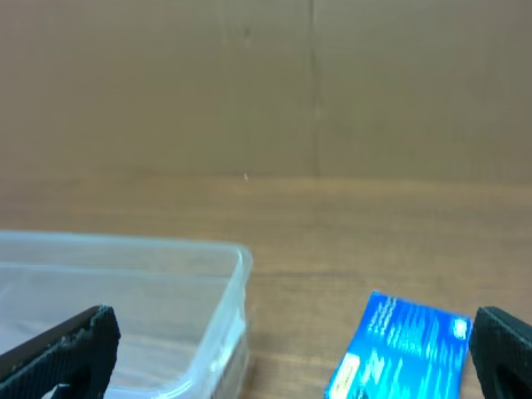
**Question:** How much does the wrist need to advance for the fingertips to be even with the container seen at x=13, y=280? A rough figure will do. Spell it out.
**Answer:** Two hundred four millimetres.

**Question:** How far ahead of your fingertips is the blue box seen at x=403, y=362, counting only the way the gripper faces? A rough figure will do. Spell it out.
**Answer:** One hundred eighteen millimetres.

**Question:** In the image seen by the wrist camera, must the arm shift upward or downward to aim at the blue box?
**Answer:** Down.

**Question:** Is the container left or right of the gripper, and by how much? A rough figure will do. Spell it out.
**Answer:** Two hundred fifty-nine millimetres left.

